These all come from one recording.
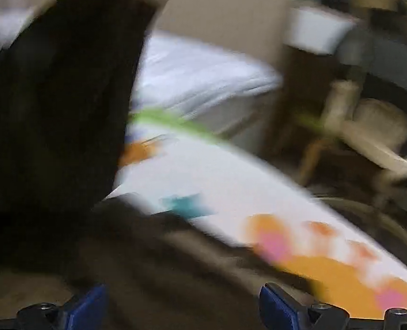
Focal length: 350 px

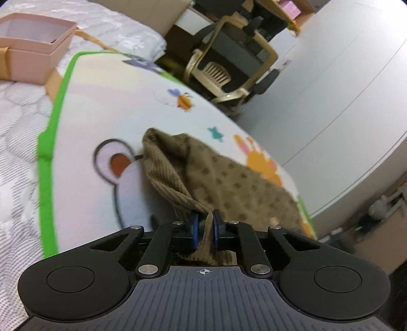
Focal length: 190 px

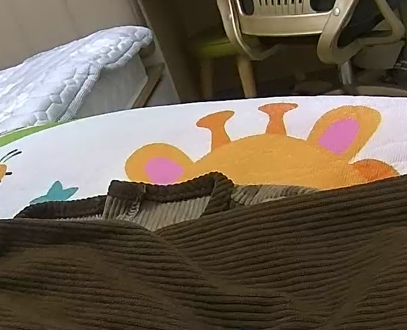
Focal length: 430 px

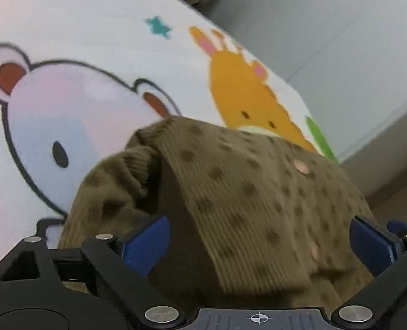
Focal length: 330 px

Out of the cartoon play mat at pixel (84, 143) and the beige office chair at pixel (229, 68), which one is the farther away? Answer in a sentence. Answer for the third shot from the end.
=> Of the two, the cartoon play mat at pixel (84, 143) and the beige office chair at pixel (229, 68), the farther is the beige office chair.
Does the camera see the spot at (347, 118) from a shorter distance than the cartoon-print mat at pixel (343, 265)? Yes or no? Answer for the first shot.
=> no
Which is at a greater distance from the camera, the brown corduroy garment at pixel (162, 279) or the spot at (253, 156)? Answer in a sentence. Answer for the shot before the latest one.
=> From the camera's viewpoint, the farther of the brown corduroy garment at pixel (162, 279) and the spot at (253, 156) is the spot at (253, 156).
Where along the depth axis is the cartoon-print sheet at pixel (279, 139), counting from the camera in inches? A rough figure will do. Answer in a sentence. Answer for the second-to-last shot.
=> The estimated depth of the cartoon-print sheet at pixel (279, 139) from the camera is 11 in.
